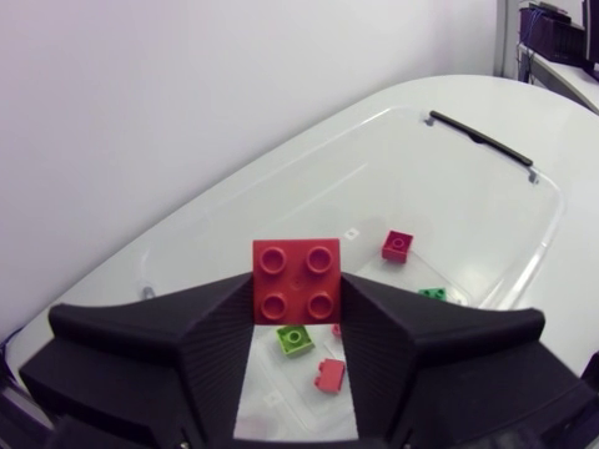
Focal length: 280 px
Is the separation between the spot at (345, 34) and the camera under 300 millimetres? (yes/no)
no
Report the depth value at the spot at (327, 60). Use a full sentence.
The range from the camera to the spot at (327, 60) is 523 millimetres.
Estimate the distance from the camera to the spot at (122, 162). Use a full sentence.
From the lens, the spot at (122, 162) is about 394 millimetres away.
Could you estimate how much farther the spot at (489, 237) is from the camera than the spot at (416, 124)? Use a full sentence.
From the camera, the spot at (489, 237) is more distant than the spot at (416, 124) by 84 millimetres.
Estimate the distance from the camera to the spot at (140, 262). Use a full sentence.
The range from the camera to the spot at (140, 262) is 177 millimetres.
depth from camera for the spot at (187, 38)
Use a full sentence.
The camera is separated from the spot at (187, 38) by 344 millimetres.
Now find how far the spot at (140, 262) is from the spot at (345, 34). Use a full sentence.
The distance of the spot at (345, 34) from the spot at (140, 262) is about 589 millimetres.
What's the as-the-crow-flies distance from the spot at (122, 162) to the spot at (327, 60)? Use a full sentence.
The spot at (327, 60) lies at a distance from the spot at (122, 162) of about 450 millimetres.
